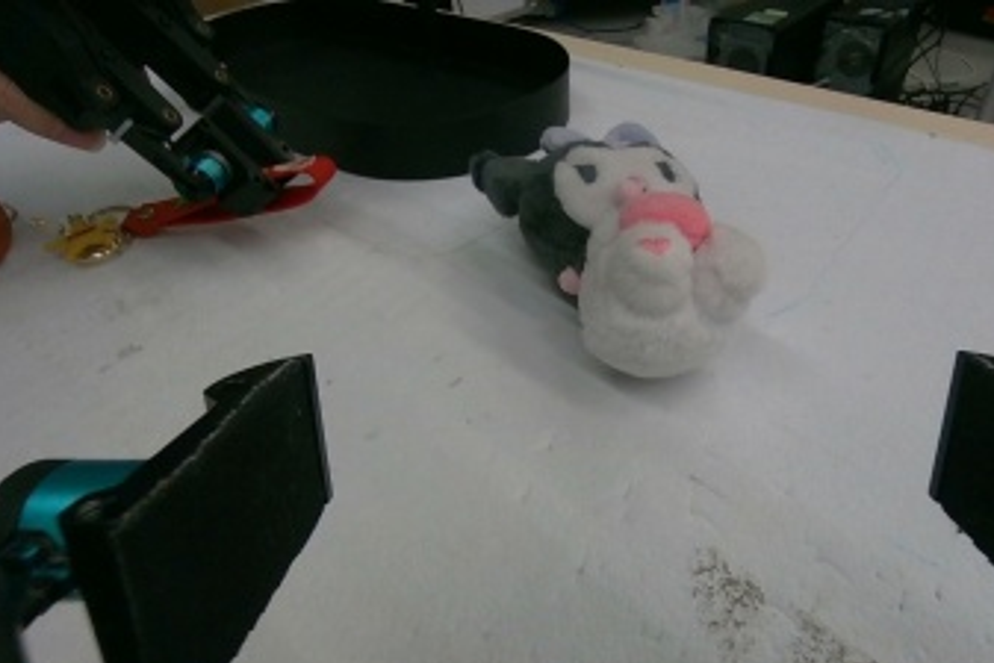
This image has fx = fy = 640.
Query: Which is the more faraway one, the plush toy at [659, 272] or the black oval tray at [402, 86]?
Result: the black oval tray
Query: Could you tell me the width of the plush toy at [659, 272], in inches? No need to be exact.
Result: 2 in
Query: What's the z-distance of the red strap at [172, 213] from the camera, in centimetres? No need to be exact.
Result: 28 cm
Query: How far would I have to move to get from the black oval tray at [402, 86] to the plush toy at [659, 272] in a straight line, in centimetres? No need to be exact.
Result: 31 cm
